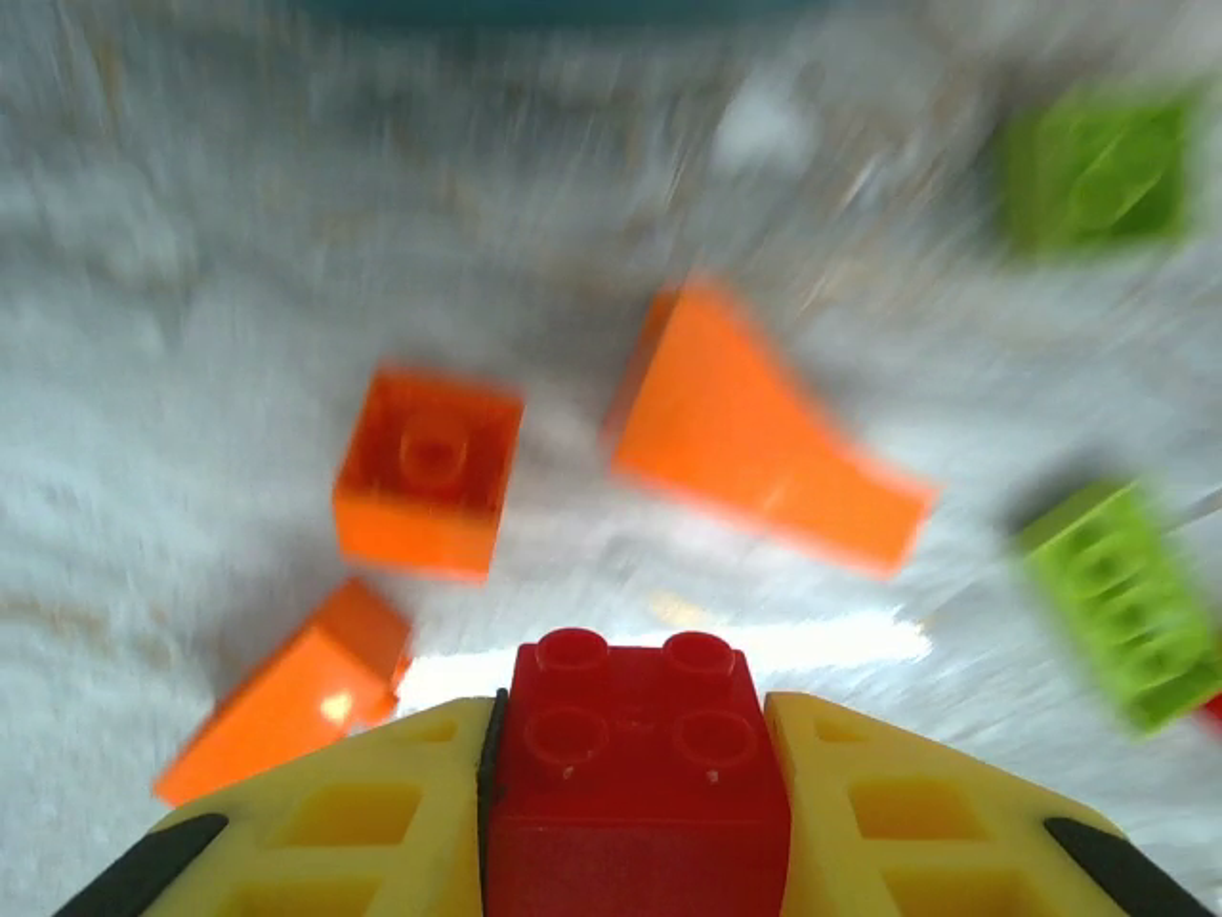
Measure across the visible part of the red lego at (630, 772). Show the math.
Real span ≈ 2.7 cm
Endpoints: (497, 772), (779, 772)
Span in the image = 779 - 497 = 282 px
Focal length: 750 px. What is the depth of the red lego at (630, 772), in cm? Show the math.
Depth = focal length * real span / span in the image = 750 * 2.7 / 282 = 7.2 cm
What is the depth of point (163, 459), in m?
0.163
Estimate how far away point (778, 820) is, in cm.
6.3
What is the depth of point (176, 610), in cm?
17.0
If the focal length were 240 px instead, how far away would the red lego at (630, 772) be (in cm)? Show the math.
Depth = focal length * real span / span in the image = 240 * 2.7 / 282 = 2.3 cm
